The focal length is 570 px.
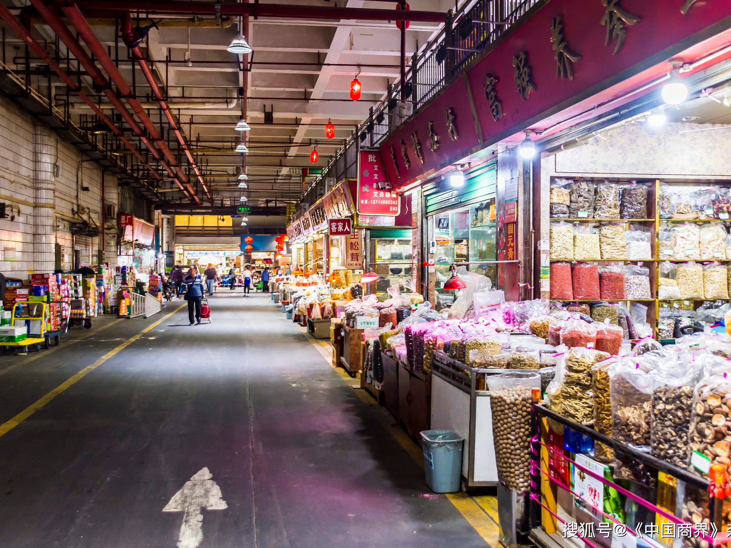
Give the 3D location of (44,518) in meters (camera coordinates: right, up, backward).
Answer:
(-2.19, -1.66, -3.92)

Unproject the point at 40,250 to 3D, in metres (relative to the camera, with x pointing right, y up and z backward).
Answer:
(-9.22, 0.67, -16.36)

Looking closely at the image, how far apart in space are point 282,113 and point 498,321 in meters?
12.1

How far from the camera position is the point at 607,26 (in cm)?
397

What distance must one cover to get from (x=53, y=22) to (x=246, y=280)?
2597 centimetres

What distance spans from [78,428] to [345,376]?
4.13m

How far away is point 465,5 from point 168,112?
29.4ft

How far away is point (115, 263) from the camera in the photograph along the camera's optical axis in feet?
80.9

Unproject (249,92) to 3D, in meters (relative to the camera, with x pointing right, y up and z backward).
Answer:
(-3.24, 5.10, -16.12)

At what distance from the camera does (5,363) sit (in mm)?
10295

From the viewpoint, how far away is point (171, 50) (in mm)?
13712

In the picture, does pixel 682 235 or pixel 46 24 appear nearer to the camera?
pixel 682 235

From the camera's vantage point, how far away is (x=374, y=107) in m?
15.5

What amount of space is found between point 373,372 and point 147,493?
3.51 meters

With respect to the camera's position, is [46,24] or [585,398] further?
[46,24]

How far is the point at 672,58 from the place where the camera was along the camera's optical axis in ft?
11.4

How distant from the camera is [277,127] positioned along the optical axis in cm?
1969

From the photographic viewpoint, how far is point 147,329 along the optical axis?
52.4 feet

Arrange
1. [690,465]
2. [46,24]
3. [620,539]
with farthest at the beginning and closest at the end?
[46,24], [620,539], [690,465]

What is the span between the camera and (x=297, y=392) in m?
8.00

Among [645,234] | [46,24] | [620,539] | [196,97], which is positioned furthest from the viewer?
[196,97]

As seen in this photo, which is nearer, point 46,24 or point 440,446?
point 440,446

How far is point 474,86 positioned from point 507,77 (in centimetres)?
81
